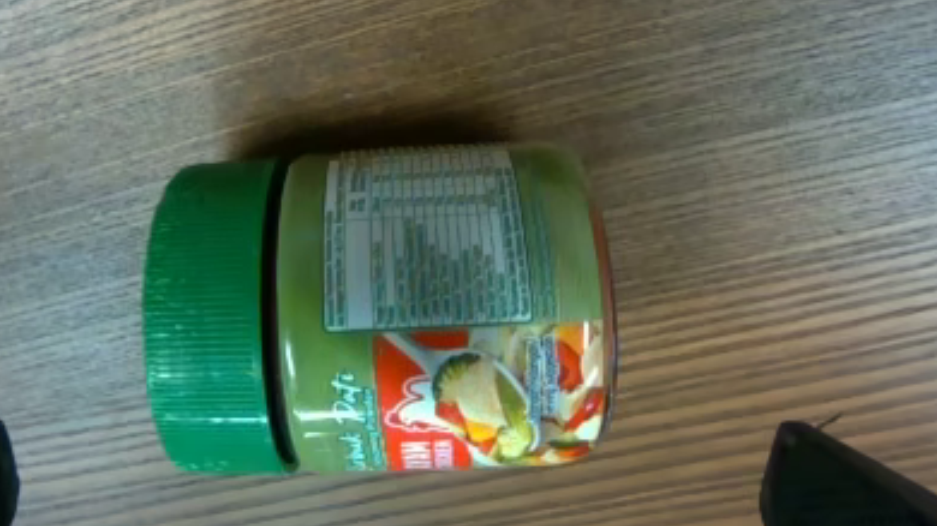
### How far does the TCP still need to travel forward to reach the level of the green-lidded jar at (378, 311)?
4.1 centimeters

